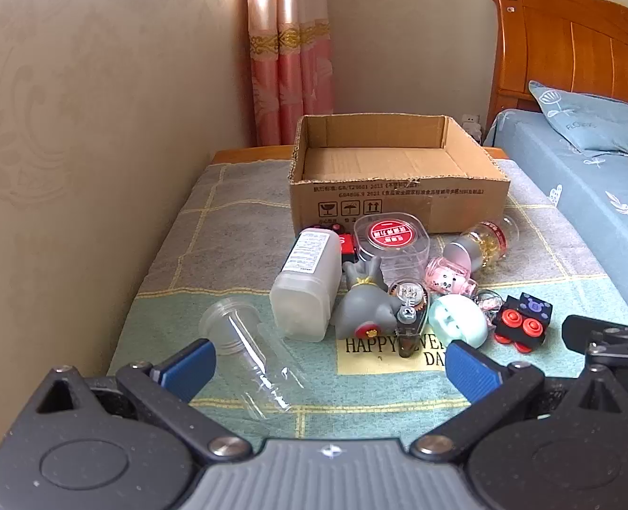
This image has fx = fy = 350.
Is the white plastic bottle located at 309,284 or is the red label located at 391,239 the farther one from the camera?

the red label

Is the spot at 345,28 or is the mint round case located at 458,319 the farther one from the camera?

the spot at 345,28

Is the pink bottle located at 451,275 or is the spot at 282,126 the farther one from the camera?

the spot at 282,126

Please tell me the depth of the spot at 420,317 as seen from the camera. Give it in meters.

about 0.302 m

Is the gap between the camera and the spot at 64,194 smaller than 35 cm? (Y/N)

Y

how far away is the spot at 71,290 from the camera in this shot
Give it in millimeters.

about 264 mm

